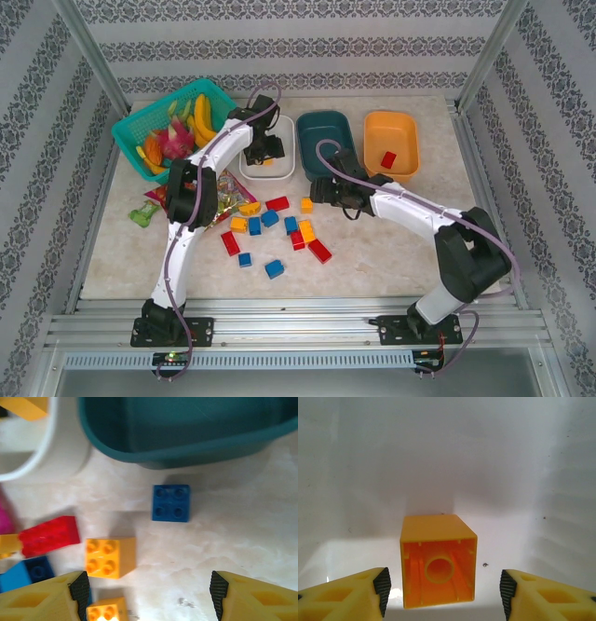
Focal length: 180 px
Q: Depth to the white tub near (438,453), please. Use millimeters.
A: around 107 millimeters
Q: Depth to the yellow brick near (438,560), please. Use millimeters.
A: around 80 millimeters
Q: Give the two-axis move, ignoring depth, that centers the gripper on the white tub near (438,453). Use millimeters.
A: left: 5 millimeters, then up: 55 millimeters
Q: In the image, to point at the yellow brick near (438,560), up or down for the end effector?
A: up
